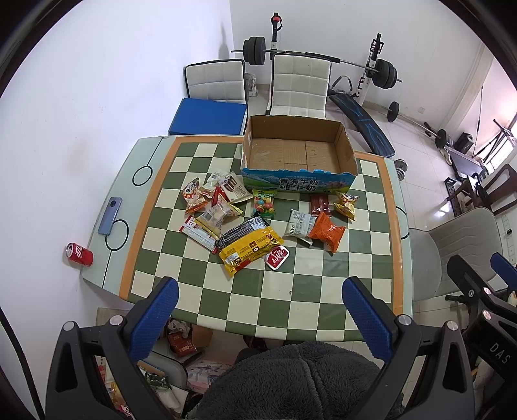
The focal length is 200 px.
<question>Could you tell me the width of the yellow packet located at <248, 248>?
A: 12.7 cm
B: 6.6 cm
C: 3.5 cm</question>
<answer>B</answer>
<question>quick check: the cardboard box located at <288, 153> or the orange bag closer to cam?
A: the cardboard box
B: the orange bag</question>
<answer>B</answer>
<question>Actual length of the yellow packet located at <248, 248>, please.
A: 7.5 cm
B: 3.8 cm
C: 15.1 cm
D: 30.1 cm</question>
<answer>C</answer>
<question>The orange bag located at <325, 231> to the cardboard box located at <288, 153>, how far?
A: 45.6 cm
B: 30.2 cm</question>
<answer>B</answer>
